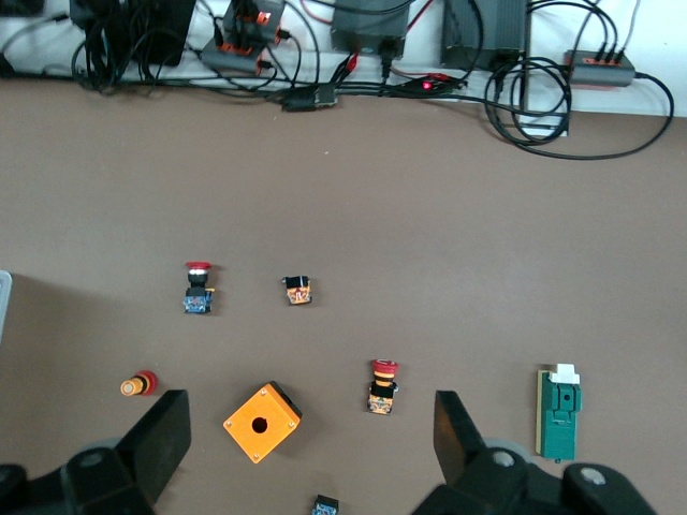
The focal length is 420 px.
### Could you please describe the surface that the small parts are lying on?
A plain brownish-grey tabletop

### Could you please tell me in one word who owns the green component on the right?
Unknown

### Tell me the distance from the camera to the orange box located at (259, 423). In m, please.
0.577

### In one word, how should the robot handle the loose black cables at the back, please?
Carefully

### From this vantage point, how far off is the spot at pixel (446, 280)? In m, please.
0.647

